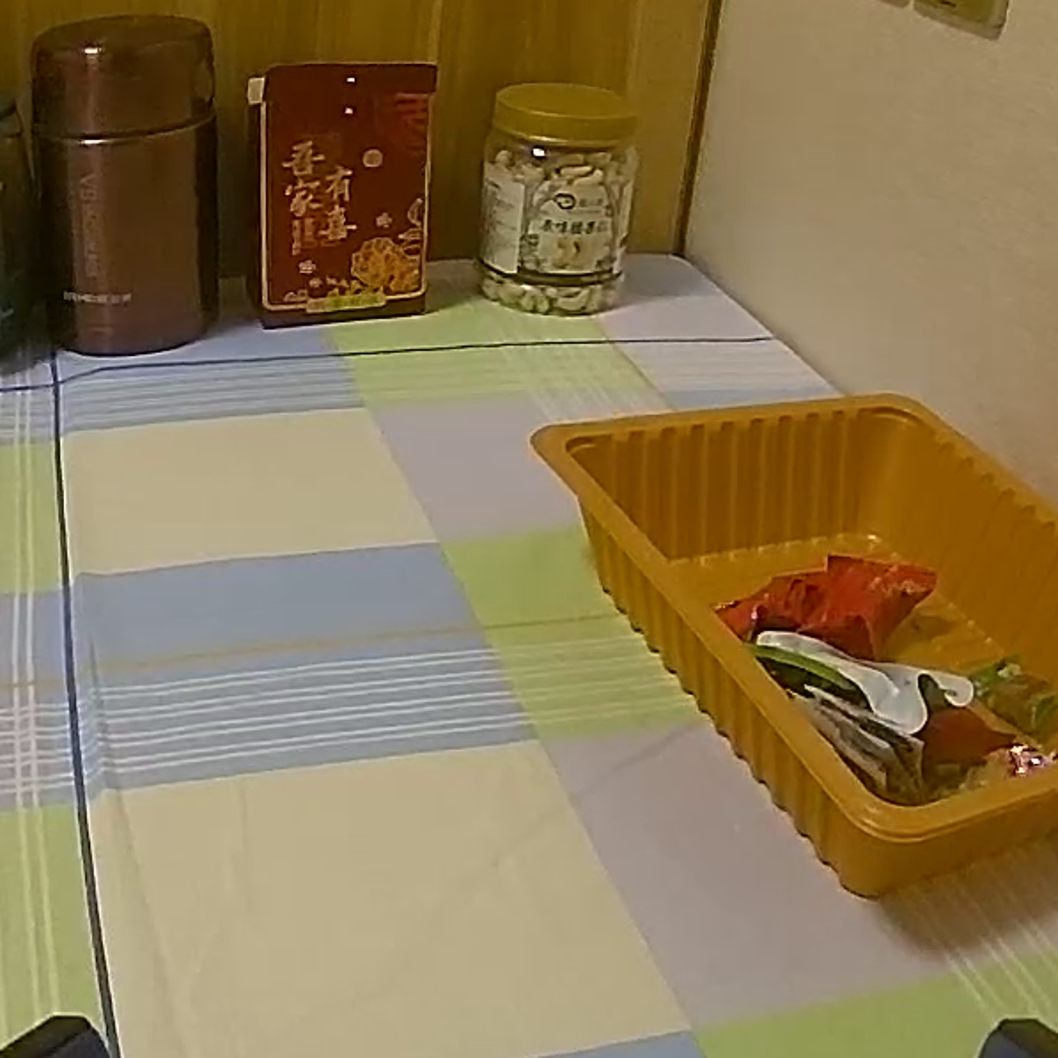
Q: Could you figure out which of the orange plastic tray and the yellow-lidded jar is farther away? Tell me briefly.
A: I'd go with the yellow-lidded jar.
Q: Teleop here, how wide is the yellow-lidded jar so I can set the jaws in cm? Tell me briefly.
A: Around 9.7 cm across.
